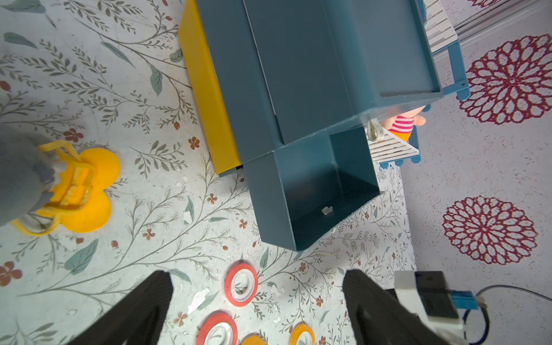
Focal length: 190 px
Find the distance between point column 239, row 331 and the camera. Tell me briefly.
Around 27.0 centimeters.
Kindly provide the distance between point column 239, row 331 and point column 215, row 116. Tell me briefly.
About 27.7 centimeters, straight-line.
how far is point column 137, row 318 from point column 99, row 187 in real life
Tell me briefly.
They're about 18.3 centimeters apart.
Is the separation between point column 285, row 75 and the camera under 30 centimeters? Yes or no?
Yes
